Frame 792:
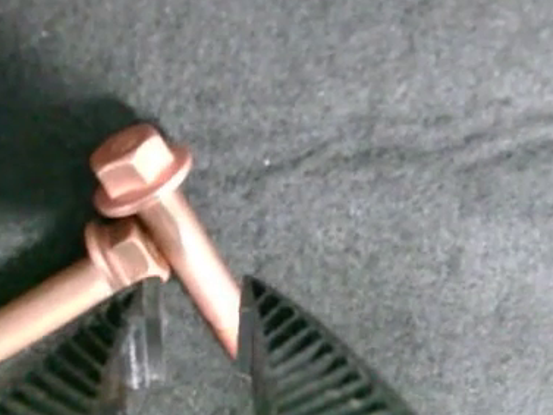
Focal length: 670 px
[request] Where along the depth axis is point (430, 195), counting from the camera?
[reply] 172 mm
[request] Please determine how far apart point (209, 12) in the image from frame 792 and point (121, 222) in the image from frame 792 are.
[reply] 49 mm
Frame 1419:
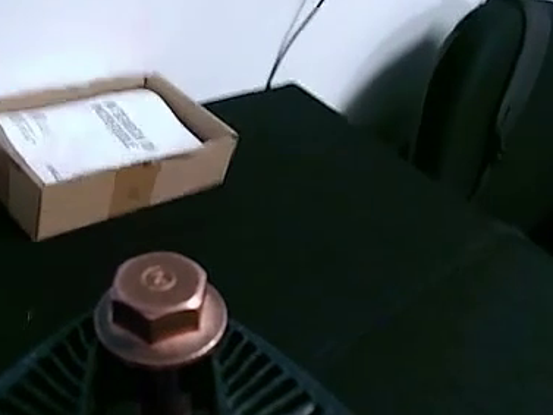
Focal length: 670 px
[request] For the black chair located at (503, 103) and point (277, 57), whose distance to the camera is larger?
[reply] The black chair located at (503, 103)
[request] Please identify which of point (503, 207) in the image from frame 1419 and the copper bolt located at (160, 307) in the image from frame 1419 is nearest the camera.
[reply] The copper bolt located at (160, 307) in the image from frame 1419
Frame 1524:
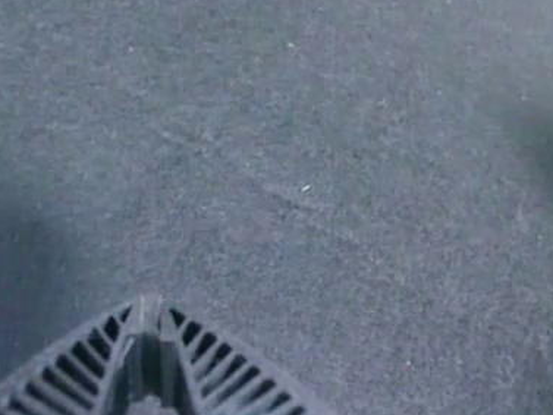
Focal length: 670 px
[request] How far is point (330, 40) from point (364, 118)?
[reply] 33 mm
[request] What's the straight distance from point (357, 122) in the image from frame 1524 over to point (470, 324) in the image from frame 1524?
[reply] 75 mm
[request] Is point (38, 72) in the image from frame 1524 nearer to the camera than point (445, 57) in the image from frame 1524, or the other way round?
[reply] Point (38, 72) in the image from frame 1524
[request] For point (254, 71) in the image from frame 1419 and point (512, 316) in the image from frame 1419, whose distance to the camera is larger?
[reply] Point (254, 71) in the image from frame 1419
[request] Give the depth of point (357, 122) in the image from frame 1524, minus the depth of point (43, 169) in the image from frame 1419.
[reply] -216 mm
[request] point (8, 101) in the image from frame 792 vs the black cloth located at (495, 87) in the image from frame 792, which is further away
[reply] The black cloth located at (495, 87) in the image from frame 792
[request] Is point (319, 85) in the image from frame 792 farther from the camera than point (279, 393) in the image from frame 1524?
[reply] Yes
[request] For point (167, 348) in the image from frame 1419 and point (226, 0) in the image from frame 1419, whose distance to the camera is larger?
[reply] Point (226, 0) in the image from frame 1419
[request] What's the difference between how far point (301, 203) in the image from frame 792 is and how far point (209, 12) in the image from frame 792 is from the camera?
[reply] 24 mm
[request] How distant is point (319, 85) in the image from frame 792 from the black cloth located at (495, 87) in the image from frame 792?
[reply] 44 mm
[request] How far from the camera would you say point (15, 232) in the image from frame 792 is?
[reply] 146 mm
